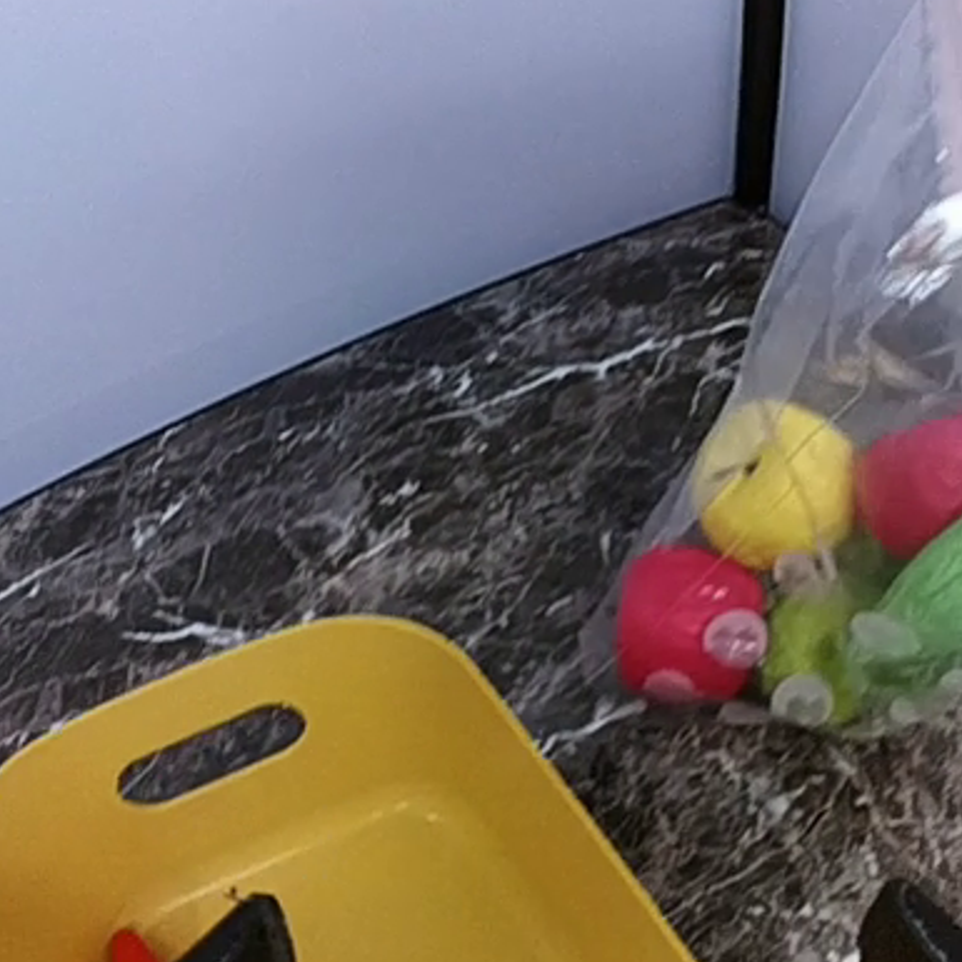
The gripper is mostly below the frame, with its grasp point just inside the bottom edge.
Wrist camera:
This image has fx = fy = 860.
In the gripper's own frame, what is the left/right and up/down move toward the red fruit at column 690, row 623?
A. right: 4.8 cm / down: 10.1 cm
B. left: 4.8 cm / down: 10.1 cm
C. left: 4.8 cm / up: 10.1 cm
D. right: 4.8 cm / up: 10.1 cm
A.
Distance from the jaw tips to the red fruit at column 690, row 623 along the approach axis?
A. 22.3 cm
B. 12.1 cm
A.
